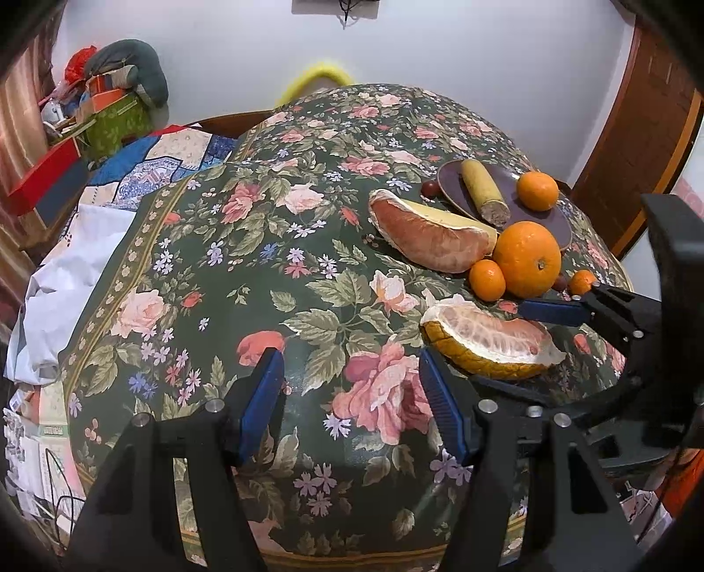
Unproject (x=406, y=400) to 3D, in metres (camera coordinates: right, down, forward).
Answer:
(0.029, 0.064, 0.137)

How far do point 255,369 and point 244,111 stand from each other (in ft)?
5.13

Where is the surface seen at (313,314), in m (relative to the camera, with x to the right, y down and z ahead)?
(-0.024, 0.019, 0.162)

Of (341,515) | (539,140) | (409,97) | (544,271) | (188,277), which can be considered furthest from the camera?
(539,140)

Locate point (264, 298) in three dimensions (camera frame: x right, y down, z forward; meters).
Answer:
(-0.057, 0.009, 0.166)

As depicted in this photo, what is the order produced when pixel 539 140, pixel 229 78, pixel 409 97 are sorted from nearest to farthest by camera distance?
pixel 409 97, pixel 229 78, pixel 539 140

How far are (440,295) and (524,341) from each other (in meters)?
0.07

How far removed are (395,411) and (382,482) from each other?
1.58 inches

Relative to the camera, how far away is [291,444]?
12.0 cm

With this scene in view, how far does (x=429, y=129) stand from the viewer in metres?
0.45

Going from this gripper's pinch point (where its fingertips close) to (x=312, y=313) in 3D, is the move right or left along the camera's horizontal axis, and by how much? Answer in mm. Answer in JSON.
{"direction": "left", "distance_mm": 24}

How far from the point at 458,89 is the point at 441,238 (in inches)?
62.02

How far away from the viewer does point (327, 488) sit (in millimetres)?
106

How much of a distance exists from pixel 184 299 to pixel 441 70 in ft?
5.33

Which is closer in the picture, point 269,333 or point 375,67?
point 269,333

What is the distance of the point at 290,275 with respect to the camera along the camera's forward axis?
17.4 cm

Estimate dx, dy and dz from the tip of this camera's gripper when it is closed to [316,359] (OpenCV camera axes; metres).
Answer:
(-0.020, 0.008, 0.016)

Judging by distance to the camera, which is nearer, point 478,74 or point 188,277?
point 188,277

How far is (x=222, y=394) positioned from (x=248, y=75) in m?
1.52

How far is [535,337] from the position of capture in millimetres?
159

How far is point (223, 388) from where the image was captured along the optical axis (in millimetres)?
130

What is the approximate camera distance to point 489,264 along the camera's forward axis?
0.19 metres

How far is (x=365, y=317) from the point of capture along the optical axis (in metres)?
0.17

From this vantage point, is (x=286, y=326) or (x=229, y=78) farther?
(x=229, y=78)

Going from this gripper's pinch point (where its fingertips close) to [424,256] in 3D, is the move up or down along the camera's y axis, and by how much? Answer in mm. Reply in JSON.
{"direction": "up", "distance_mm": 56}

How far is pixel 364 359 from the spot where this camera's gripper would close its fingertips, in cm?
2.2

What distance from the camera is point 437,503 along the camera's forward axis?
0.10 m
